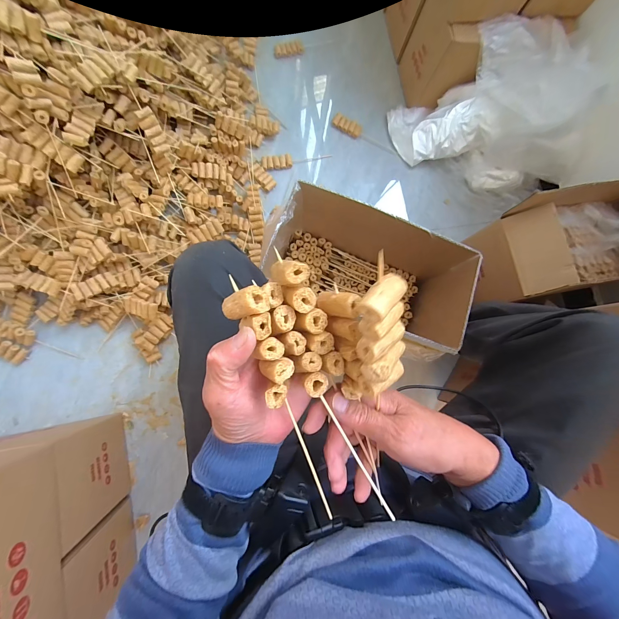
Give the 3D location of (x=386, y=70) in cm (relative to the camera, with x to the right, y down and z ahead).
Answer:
(25.4, -79.2, 93.5)

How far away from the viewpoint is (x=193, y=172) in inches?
29.91

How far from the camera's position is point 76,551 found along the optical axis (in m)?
0.500

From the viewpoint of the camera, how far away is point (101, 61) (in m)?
0.557

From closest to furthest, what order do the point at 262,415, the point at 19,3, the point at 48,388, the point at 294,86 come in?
the point at 262,415
the point at 19,3
the point at 48,388
the point at 294,86

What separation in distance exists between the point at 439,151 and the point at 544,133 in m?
0.249

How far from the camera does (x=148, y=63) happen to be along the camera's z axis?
646 mm

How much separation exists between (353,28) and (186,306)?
3.696 feet

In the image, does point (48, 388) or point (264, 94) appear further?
point (264, 94)

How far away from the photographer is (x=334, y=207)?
21.99 inches

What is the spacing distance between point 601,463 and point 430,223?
0.671m

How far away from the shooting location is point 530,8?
0.700 m

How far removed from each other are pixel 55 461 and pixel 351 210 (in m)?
0.693

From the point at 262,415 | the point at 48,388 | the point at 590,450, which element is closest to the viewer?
the point at 262,415

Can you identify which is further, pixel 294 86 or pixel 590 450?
pixel 294 86

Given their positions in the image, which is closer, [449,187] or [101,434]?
[101,434]

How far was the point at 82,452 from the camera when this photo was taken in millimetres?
551

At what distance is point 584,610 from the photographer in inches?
9.09

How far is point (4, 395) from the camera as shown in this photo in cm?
69.6

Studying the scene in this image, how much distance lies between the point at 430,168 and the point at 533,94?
0.909 ft

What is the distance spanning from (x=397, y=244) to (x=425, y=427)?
18.30 inches

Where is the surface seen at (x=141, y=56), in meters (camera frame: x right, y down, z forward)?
(-0.373, -0.563, 0.627)

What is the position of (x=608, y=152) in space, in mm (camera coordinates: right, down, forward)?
(839, -440, 791)
